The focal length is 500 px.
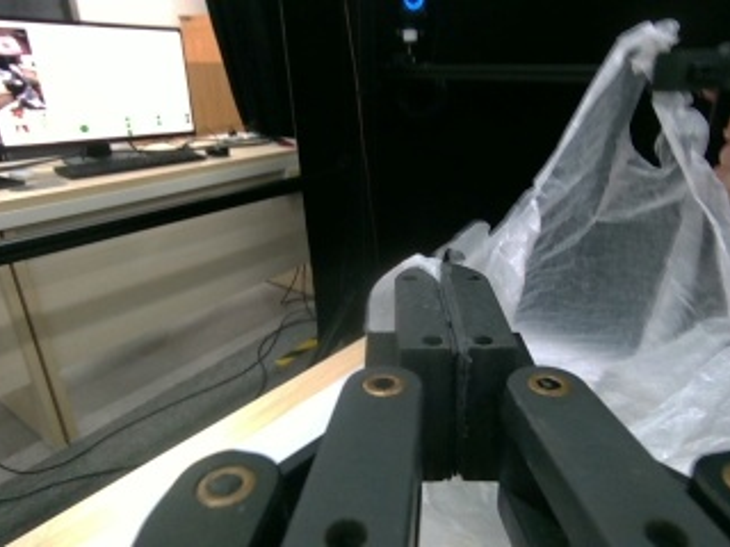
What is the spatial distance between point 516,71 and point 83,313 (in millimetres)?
1382

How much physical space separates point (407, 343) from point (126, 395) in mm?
1932

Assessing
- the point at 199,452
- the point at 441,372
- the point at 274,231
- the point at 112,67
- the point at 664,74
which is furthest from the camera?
the point at 274,231

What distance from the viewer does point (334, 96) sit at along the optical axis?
149.2 centimetres

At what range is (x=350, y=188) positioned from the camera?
164.2 centimetres

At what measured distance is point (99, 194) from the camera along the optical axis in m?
1.41

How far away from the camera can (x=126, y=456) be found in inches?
59.35

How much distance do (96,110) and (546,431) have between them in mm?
1896

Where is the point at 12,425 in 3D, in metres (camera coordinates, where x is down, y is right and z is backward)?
(0.479, -1.108, -1.608)

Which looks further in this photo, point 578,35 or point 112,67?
point 112,67

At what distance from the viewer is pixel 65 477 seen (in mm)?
1432

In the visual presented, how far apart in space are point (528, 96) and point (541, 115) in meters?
0.06

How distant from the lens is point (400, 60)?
1432 mm

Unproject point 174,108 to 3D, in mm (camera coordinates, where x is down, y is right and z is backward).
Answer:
(-600, -688, -1829)

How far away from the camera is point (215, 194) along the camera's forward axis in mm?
1358

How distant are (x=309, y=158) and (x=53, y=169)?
783 mm

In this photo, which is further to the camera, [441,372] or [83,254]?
[83,254]

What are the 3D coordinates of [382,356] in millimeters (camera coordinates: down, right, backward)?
(15, 3, -91)

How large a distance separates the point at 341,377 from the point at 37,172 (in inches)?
54.66

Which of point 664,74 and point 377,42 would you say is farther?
point 377,42

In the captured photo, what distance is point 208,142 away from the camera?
6.828 ft

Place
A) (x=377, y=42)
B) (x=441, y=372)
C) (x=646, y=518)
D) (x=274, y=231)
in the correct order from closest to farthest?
(x=646, y=518) → (x=441, y=372) → (x=377, y=42) → (x=274, y=231)

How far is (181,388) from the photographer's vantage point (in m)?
1.83
